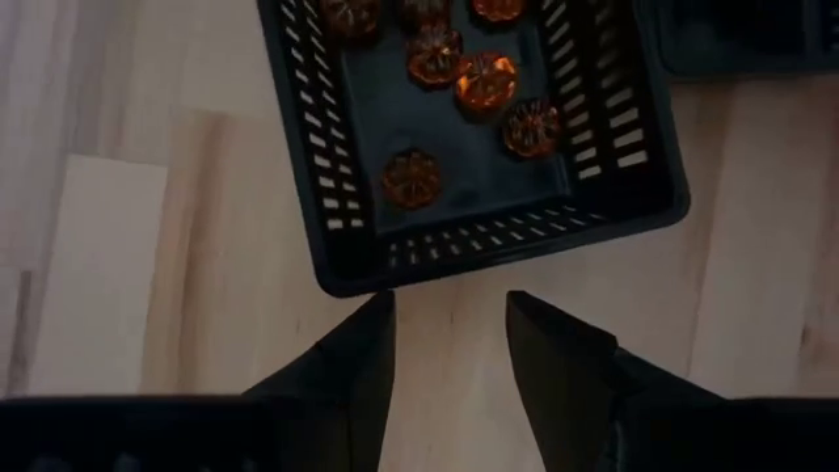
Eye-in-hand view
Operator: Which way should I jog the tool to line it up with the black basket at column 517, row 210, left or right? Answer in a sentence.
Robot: With respect to the fingers, the black basket at column 517, row 210 is located on the right.
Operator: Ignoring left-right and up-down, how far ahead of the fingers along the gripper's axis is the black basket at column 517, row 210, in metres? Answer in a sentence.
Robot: Along where the gripper points, the separation between its tips and the black basket at column 517, row 210 is 0.072 metres.
